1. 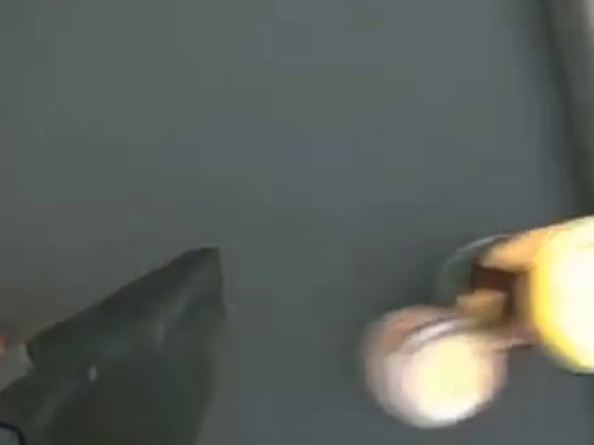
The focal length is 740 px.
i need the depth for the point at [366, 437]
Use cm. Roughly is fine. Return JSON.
{"result_cm": 33}

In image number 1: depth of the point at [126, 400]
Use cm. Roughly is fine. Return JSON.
{"result_cm": 8}

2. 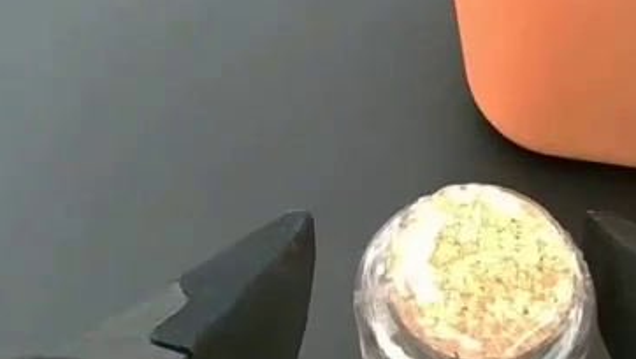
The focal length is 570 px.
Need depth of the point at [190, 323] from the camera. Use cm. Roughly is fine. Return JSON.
{"result_cm": 7}

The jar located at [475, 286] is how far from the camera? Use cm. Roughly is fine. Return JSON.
{"result_cm": 8}

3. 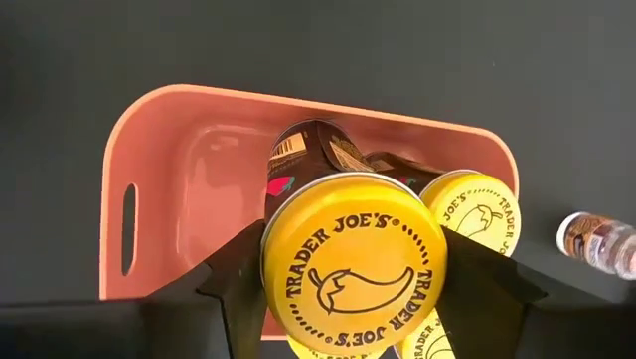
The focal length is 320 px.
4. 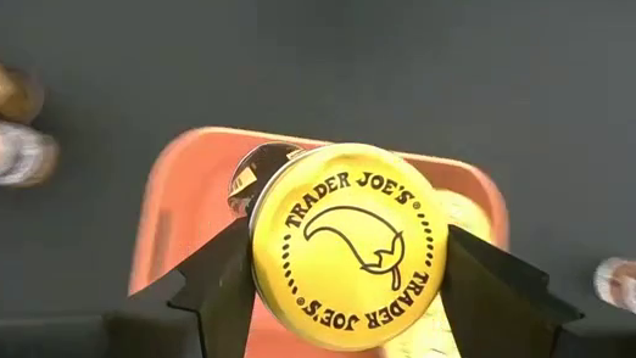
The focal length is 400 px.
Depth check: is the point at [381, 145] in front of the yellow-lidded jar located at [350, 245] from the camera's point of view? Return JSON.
{"result": false}

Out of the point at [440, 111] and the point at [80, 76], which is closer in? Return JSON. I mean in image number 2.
{"result": "point at [440, 111]"}

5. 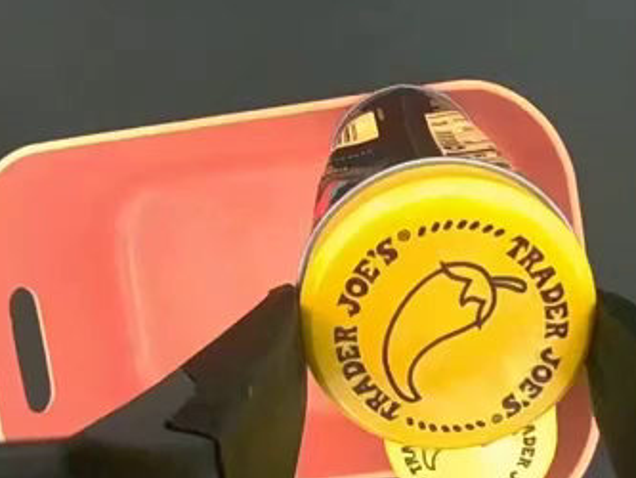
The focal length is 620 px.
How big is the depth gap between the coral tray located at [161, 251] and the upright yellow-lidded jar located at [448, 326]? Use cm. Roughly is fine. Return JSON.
{"result_cm": 20}

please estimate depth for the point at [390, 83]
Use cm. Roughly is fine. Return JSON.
{"result_cm": 27}

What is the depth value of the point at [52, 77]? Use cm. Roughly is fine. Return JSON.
{"result_cm": 30}

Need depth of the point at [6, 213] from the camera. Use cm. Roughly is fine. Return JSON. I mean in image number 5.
{"result_cm": 23}

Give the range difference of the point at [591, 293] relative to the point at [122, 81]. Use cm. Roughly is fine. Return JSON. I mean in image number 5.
{"result_cm": -20}

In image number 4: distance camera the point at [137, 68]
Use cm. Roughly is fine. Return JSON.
{"result_cm": 30}

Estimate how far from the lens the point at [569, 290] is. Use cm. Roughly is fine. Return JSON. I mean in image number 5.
{"result_cm": 9}

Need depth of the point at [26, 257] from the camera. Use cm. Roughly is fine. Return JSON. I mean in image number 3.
{"result_cm": 21}

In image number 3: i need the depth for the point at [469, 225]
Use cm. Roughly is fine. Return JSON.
{"result_cm": 14}

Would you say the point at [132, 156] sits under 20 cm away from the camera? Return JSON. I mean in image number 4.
{"result": false}

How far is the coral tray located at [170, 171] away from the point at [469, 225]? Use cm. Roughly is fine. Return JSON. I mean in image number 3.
{"result_cm": 17}

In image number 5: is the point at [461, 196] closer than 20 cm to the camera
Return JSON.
{"result": true}

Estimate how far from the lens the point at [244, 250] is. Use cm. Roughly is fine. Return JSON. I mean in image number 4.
{"result_cm": 9}

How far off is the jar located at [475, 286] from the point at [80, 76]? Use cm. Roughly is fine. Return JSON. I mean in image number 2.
{"result_cm": 18}

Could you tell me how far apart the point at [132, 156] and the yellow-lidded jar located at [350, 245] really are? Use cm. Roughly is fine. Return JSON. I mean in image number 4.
{"result_cm": 25}

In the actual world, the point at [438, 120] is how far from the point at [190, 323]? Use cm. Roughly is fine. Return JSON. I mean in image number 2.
{"result_cm": 13}

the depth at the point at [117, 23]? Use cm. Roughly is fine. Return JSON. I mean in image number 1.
{"result_cm": 32}

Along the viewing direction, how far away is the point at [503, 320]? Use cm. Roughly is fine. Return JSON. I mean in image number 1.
{"result_cm": 28}

